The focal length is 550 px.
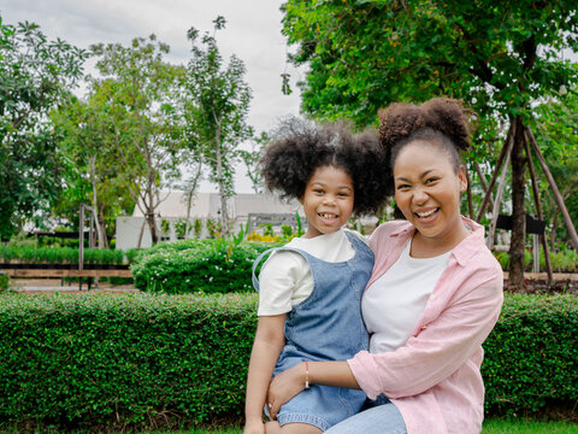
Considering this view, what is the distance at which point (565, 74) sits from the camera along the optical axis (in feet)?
23.0

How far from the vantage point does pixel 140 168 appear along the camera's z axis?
25189mm

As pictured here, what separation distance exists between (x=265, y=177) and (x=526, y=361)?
3511 millimetres

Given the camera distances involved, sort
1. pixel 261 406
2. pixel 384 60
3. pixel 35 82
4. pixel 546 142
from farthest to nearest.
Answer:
pixel 35 82
pixel 546 142
pixel 384 60
pixel 261 406

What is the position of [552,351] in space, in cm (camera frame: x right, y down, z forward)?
(229, 117, 479)

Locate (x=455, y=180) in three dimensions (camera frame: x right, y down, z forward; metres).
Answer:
(0.59, -0.13, 1.93)

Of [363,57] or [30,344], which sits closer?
[30,344]

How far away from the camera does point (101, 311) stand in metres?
4.53

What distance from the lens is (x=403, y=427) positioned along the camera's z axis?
1.73 m

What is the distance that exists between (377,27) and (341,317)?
568 centimetres

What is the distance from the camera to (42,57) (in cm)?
1085

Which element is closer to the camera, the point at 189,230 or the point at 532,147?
the point at 532,147

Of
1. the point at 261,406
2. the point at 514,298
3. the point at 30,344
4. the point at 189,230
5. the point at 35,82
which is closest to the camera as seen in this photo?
the point at 261,406

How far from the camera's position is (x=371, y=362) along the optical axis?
176 centimetres

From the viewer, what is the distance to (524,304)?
4.94 m

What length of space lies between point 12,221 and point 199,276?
5930 mm

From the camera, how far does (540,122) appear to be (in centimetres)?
883

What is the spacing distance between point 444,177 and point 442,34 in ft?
17.3

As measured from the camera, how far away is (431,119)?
78.7 inches

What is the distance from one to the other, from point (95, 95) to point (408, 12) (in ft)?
62.6

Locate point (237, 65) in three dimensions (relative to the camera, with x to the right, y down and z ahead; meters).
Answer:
(-1.94, -5.74, 20.78)

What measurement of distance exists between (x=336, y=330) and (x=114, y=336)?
310cm

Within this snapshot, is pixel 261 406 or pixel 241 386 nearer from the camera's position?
pixel 261 406
